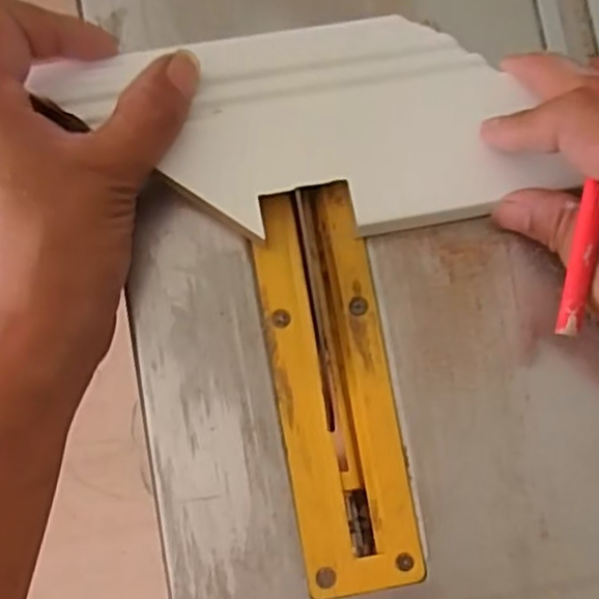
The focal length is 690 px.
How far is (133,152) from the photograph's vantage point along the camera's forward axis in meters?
0.302

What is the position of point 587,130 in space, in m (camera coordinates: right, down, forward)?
(0.106, -0.060, 0.261)

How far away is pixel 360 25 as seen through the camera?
13.50 inches

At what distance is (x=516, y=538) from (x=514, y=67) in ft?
0.682

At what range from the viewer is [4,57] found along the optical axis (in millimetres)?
314

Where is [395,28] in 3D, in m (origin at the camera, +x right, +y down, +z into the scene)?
(0.046, -0.118, 0.342)

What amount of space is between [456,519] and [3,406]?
18.2 cm

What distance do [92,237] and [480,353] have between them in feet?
0.542

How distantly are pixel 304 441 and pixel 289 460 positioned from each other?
0.033 ft

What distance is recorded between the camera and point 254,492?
11.31 inches

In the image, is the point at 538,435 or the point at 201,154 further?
the point at 201,154

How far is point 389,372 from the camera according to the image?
0.301m

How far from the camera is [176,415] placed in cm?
29.9

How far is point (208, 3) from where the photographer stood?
35.8 cm

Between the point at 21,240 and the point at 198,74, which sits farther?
the point at 198,74

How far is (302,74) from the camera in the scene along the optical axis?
33.6 cm

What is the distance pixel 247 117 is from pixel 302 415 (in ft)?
0.430

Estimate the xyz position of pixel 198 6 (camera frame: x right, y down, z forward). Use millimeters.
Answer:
(-43, -128, 358)

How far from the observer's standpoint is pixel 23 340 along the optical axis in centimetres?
27.3

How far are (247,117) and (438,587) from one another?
0.717ft
